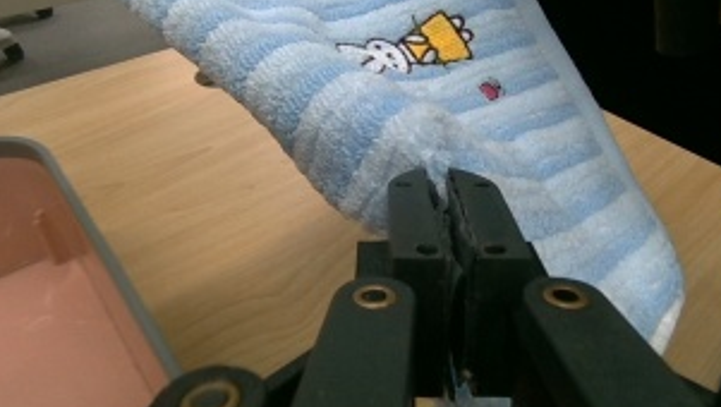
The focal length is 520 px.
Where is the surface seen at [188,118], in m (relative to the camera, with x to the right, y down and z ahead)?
(-0.149, -0.074, 0.453)

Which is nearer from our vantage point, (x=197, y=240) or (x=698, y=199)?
(x=197, y=240)

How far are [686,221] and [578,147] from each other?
0.257 metres

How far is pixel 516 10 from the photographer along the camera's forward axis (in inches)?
7.48

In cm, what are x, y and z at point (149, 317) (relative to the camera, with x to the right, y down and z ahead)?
(-7.9, 4.2, 19.9)

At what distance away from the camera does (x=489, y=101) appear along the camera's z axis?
0.170m

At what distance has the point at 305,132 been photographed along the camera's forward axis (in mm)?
134

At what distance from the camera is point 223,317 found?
0.304m

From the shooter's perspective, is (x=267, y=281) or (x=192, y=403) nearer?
(x=192, y=403)

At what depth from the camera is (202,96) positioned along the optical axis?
48.0 centimetres

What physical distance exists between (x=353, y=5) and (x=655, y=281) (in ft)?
0.447

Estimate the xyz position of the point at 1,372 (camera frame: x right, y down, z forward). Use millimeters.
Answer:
(-183, 86, 274)

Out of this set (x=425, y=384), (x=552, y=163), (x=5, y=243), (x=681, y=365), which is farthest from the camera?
(x=5, y=243)

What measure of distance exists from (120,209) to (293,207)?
12.0 centimetres

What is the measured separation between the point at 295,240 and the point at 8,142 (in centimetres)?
16.9

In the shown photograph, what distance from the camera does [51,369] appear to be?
0.275 metres

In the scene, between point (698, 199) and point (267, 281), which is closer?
point (267, 281)

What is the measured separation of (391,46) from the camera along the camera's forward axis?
176 mm

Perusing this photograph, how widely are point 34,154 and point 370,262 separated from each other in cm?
25.6

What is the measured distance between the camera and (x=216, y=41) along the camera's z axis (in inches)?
5.45

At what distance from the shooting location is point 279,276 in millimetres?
326

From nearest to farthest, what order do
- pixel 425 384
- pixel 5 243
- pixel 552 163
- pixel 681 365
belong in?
pixel 425 384 < pixel 552 163 < pixel 681 365 < pixel 5 243

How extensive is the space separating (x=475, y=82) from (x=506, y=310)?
111 mm
